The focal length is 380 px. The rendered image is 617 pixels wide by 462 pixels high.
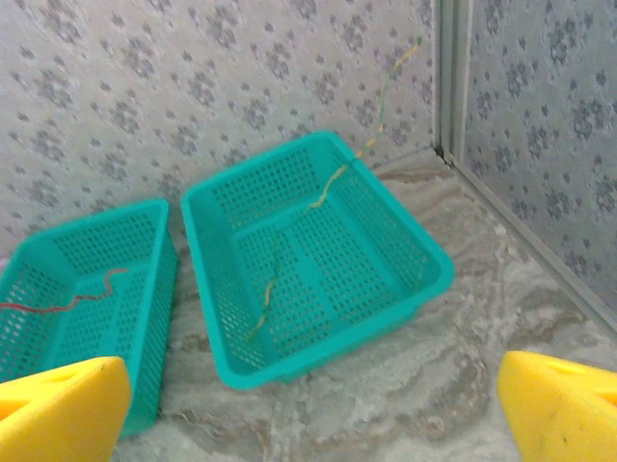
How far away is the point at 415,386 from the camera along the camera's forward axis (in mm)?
415

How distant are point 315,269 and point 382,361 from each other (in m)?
0.165

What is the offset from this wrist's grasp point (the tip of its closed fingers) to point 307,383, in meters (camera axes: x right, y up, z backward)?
(-0.004, -0.146, -0.353)

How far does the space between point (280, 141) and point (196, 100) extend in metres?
0.146

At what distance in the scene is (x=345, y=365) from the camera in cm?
45.0

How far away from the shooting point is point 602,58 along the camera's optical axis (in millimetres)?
359

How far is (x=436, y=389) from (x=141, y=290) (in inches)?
18.29

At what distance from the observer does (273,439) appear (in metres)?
0.413

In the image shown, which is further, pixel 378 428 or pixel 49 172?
pixel 49 172

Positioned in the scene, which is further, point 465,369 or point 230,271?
point 230,271

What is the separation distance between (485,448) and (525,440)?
344mm

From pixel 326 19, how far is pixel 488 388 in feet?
1.646

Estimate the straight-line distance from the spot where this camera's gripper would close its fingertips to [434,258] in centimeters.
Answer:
32.8

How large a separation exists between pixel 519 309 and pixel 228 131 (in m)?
0.472

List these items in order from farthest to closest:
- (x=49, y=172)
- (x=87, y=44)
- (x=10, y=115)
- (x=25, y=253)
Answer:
1. (x=25, y=253)
2. (x=49, y=172)
3. (x=10, y=115)
4. (x=87, y=44)

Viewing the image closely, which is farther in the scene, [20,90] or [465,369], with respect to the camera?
[20,90]

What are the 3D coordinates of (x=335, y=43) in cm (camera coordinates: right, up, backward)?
(3.8, 27.1, -53.9)

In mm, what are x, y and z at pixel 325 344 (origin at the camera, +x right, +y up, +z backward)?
(15, -108, -359)

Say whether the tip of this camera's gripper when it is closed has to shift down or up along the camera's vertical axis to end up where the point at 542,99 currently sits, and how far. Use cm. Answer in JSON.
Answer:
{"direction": "up", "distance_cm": 19.6}

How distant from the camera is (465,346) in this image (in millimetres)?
431

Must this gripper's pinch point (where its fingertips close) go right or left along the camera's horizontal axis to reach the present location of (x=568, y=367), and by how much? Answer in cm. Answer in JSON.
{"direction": "right", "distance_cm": 5.5}

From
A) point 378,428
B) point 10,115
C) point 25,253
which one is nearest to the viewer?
point 378,428

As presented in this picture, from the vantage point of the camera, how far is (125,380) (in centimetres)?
9.4

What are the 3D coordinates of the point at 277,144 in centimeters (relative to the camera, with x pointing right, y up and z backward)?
(-5.4, 14.4, -62.4)

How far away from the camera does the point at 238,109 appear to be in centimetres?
56.7

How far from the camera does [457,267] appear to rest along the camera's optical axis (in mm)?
503

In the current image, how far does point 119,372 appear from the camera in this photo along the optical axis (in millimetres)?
91
